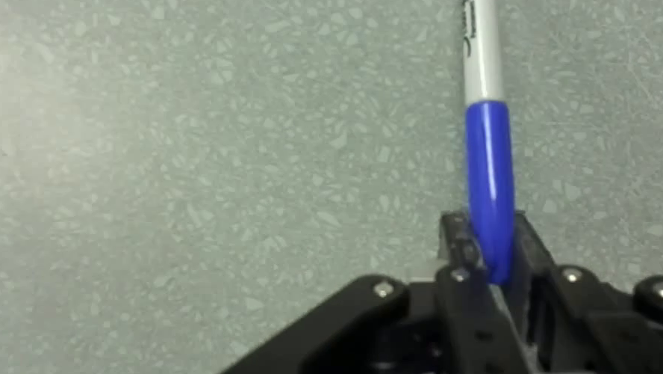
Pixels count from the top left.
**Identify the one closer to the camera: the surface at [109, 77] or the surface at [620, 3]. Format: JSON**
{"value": "surface at [620, 3]"}

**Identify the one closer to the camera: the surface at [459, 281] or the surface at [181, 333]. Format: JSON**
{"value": "surface at [459, 281]"}

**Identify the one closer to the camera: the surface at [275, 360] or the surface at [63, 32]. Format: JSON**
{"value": "surface at [275, 360]"}

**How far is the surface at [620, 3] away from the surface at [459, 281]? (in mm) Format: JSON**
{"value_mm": 126}

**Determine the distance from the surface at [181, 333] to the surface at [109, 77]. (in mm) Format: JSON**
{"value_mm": 116}

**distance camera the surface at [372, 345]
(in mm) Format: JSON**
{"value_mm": 113}

